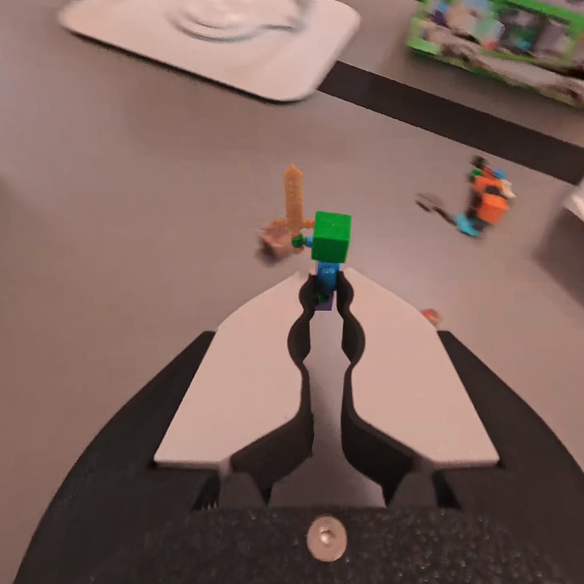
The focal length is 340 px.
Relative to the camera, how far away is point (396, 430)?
6.6 centimetres

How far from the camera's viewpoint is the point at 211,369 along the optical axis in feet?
0.28

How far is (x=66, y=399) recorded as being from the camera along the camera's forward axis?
0.18 meters

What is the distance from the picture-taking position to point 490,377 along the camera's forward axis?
76 mm

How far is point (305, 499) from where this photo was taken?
154 mm

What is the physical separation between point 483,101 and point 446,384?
311 mm

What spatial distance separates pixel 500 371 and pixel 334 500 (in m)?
0.11

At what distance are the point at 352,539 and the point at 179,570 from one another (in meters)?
0.02

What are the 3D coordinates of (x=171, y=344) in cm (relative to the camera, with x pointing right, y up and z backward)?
(-6.2, -2.8, -18.9)

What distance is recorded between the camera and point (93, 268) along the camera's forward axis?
0.690 ft

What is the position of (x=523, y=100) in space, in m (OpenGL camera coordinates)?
(0.207, 0.169, -0.287)

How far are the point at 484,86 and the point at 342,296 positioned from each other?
0.989 feet

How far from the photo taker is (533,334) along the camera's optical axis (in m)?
0.19

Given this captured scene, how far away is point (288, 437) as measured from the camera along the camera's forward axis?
69 millimetres

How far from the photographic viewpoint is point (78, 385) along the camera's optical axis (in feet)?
0.59

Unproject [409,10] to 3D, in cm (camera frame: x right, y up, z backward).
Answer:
(12.5, 29.1, -34.9)

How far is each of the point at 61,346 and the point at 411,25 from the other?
15.91 inches
